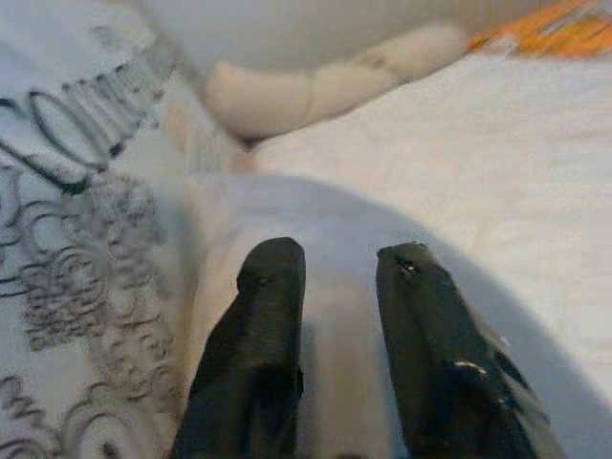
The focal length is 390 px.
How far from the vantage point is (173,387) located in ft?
0.601

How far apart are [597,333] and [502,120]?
20.00 inches

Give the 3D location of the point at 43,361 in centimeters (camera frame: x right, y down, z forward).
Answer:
(-8.8, 4.3, 13.0)

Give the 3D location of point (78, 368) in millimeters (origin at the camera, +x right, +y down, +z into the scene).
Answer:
(-83, 49, 141)

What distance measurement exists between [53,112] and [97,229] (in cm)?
9.0

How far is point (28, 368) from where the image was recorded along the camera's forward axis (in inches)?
4.89

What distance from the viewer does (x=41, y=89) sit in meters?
0.239

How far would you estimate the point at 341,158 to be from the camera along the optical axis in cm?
82.1

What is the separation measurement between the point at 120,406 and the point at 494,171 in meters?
0.593

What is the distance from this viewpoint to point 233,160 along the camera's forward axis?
2.677 feet

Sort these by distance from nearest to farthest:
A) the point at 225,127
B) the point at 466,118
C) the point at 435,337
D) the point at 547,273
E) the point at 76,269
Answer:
the point at 435,337, the point at 76,269, the point at 547,273, the point at 466,118, the point at 225,127

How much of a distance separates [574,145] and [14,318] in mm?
691

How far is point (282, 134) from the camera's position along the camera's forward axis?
1011 millimetres

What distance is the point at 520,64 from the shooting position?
3.013ft

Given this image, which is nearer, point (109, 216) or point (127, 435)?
point (127, 435)

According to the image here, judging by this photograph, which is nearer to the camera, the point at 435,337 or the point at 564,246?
the point at 435,337

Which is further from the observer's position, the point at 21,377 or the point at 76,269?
the point at 76,269

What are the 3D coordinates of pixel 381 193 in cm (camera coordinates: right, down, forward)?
(12.0, -6.4, 65.4)

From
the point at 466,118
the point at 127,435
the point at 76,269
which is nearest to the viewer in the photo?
the point at 127,435

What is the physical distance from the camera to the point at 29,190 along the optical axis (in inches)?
6.73

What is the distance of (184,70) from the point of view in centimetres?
86.9

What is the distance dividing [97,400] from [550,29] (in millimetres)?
1287

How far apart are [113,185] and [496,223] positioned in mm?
441
